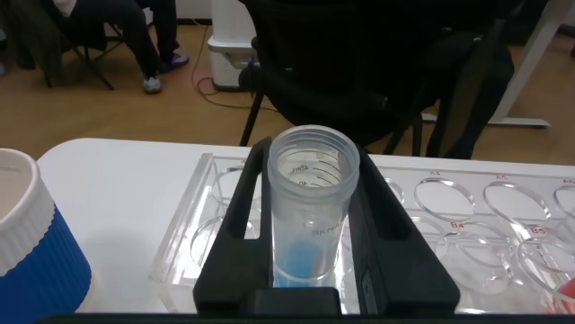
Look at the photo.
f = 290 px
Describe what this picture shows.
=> A black gripper is around a clear plastic tube by a transparent rack, with a cup to the left and people seated in the background.
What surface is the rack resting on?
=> A white tabletop.
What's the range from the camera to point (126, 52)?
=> 2.33 meters
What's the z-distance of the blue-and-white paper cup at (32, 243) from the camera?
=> 0.13 meters
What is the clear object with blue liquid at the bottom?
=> It is an open plastic tube, like the kind used in a lab.
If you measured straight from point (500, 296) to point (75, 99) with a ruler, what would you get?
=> 2.18 meters
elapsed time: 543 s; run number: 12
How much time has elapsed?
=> 543 s
